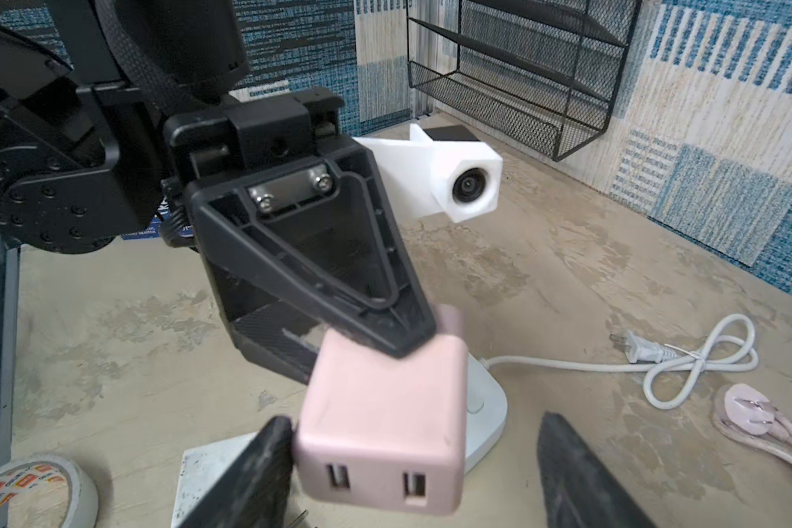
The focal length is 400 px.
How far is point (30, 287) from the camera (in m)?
0.449
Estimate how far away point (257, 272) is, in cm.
12.3
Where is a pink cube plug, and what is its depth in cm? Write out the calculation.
Location: (384, 419)
Opposite edges: (302, 407), (465, 411)
Span in the image = √((465 − 302)² + (411 − 407)²) = 163 px
True span ≈ 3.9 cm
Depth = focal length × true span / span in the image = 400 × 3.9 / 163 = 9.6 cm
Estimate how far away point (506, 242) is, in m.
0.526
